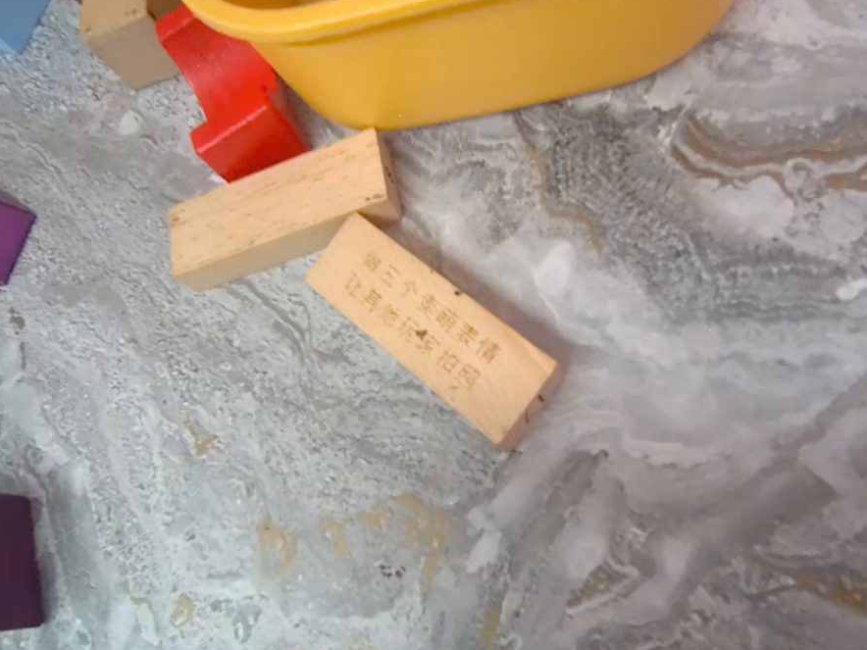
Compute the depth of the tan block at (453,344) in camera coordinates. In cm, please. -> 17 centimeters.
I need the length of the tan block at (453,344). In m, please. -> 0.08 meters.
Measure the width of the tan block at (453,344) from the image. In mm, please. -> 24 millimeters.
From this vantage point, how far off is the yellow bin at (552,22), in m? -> 0.16 meters.
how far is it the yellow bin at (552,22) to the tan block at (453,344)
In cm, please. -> 8 centimeters.
